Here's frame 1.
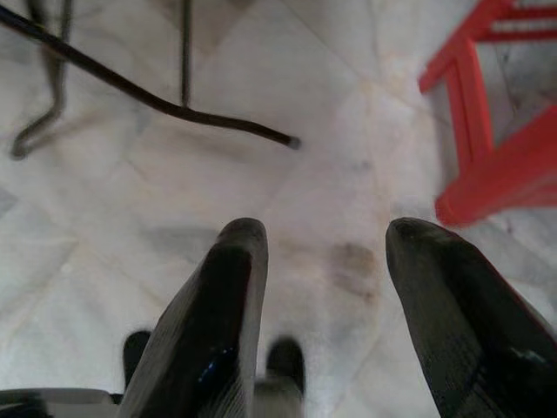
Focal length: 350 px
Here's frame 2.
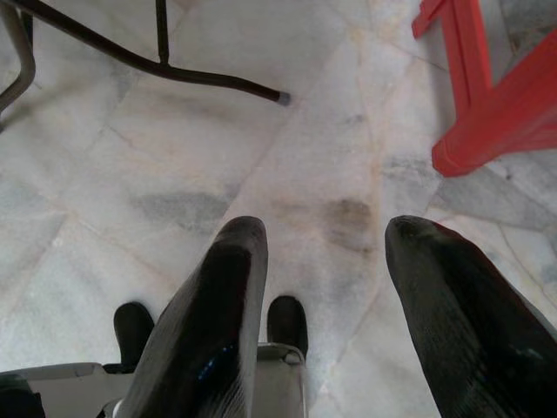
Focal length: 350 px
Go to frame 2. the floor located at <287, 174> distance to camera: 69.1 cm
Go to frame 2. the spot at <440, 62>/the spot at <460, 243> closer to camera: the spot at <460, 243>
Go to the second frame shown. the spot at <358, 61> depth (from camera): 72.4 cm
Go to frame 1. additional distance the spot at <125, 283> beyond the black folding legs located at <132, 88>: 13.7 cm
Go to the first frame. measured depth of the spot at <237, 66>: 84.6 cm
